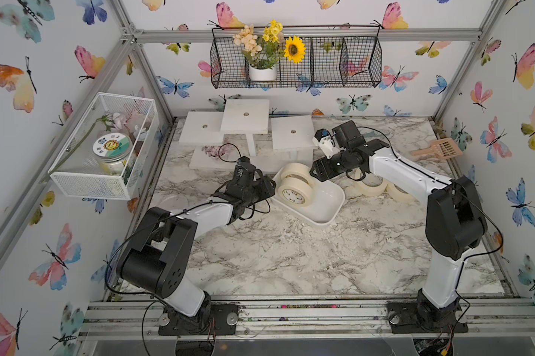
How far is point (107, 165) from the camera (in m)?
0.669
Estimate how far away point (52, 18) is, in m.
0.688
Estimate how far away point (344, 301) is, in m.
0.795
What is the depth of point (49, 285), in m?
0.657
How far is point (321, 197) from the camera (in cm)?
98.4
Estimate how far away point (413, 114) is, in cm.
126.2
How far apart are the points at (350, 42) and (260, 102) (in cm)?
36.7
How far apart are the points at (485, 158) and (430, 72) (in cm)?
37.6
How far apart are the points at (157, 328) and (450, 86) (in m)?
1.288
